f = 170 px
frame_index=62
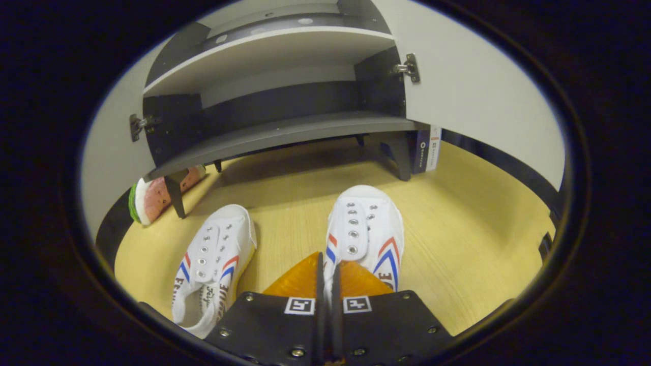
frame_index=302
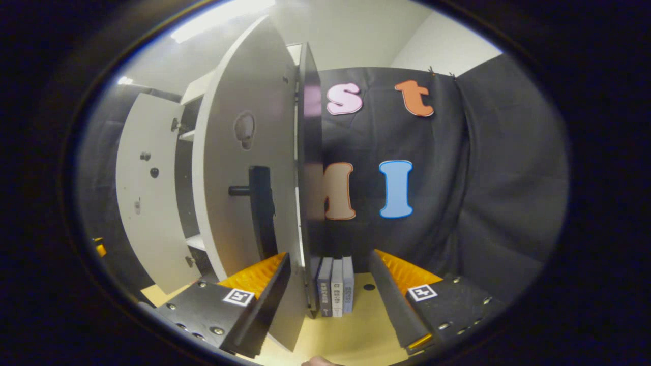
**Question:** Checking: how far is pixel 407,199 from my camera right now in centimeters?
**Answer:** 73.9cm

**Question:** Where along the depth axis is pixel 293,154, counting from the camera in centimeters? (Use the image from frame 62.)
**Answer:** 34.0cm

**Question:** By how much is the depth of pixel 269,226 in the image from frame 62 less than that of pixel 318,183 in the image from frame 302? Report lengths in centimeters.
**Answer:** 36.4cm

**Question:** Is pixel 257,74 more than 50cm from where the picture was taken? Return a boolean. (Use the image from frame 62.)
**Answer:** false

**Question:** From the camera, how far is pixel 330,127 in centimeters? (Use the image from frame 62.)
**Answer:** 14.6cm

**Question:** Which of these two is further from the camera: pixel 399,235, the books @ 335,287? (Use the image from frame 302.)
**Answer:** pixel 399,235

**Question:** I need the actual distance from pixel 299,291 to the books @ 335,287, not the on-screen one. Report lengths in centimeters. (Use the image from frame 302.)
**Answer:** 14.3cm

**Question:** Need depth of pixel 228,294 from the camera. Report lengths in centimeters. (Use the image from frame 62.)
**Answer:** 6.8cm

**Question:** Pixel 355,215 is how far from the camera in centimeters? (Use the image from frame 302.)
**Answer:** 80.8cm

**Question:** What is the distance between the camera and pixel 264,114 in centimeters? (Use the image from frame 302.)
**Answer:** 19.9cm

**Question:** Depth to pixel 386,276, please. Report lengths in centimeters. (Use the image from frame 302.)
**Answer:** 9.7cm

